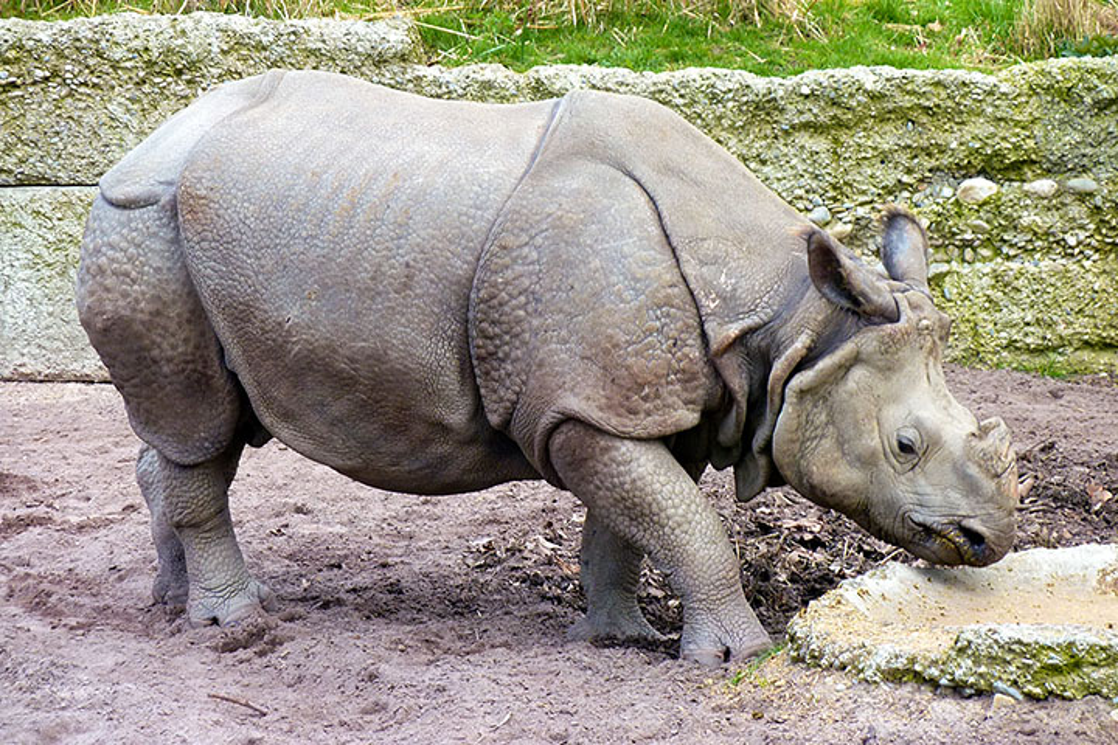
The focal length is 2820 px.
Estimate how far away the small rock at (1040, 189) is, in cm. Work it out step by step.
Edge pixels: (1022, 187), (1058, 187)
Actual size ≈ 23.1 cm
Size in pixels = 1058 - 1022 = 36 px
Depth = focal length · actual size / size in pixels = 2820 · 23.1 / 36 = 1809.5 cm
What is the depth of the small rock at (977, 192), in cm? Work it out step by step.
Edge pixels: (956, 190), (998, 190)
Actual size ≈ 26.7 cm
Size in pixels = 998 - 956 = 42 px
Depth = focal length · actual size / size in pixels = 2820 · 26.7 / 42 = 1792.7 cm
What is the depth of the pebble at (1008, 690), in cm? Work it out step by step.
Edge pixels: (992, 686), (1025, 697)
Actual size ≈ 9.3 cm
Size in pixels = √((1025 - 992)² + (697 - 686)²) = 35 px
Depth = focal length · actual size / size in pixels = 2820 · 9.3 / 35 = 749.3 cm
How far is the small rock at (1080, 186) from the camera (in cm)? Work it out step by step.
Edge pixels: (1064, 185), (1099, 185)
Actual size ≈ 21.9 cm
Size in pixels = 1099 - 1064 = 35 px
Depth = focal length · actual size / size in pixels = 2820 · 21.9 / 35 = 1764.5 cm
